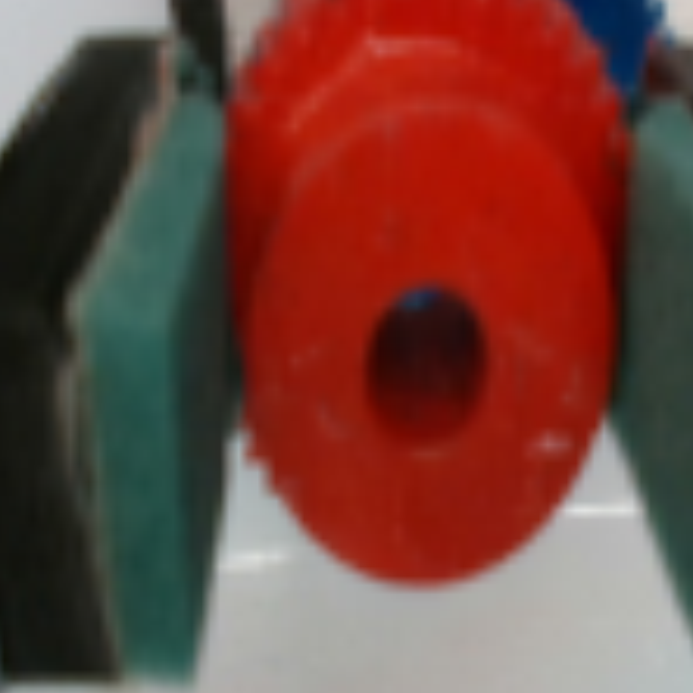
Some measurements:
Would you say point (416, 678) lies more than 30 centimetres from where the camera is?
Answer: Yes.
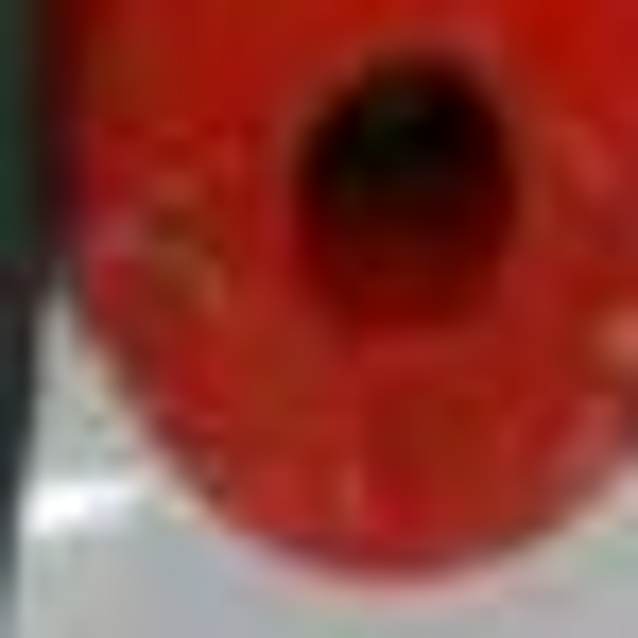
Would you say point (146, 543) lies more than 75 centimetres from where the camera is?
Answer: No.
